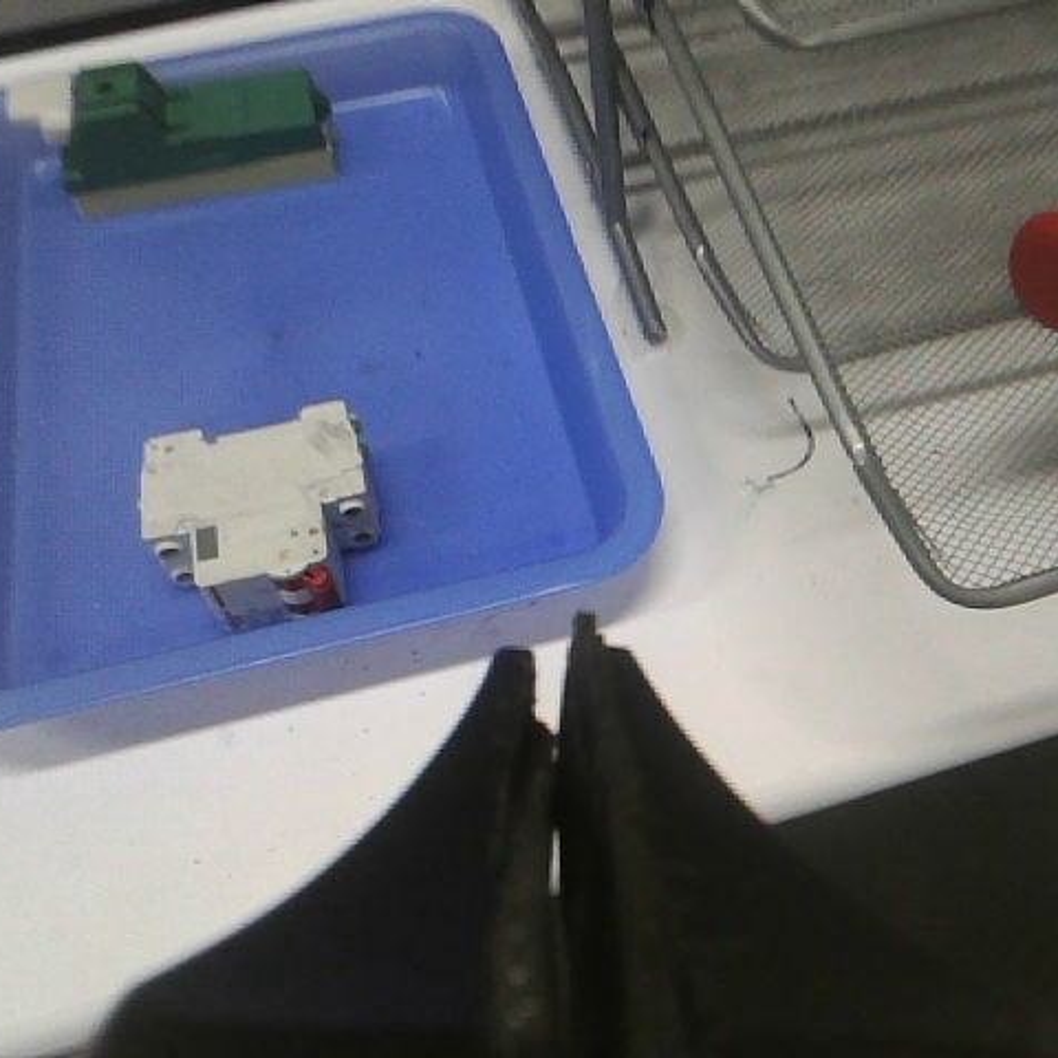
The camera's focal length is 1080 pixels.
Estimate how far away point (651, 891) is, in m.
0.071
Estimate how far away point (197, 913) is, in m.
0.334
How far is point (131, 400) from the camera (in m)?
0.447
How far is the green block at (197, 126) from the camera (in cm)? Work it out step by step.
Actual span ~ 11.7 cm
Edges: (66, 146), (329, 106)
Apparent span = sqrt((329 - 66)**2 + (146 - 106)**2) = 266 px
Depth = focal length * actual span / apparent span = 1080 * 11.7 / 266 = 47.5 cm
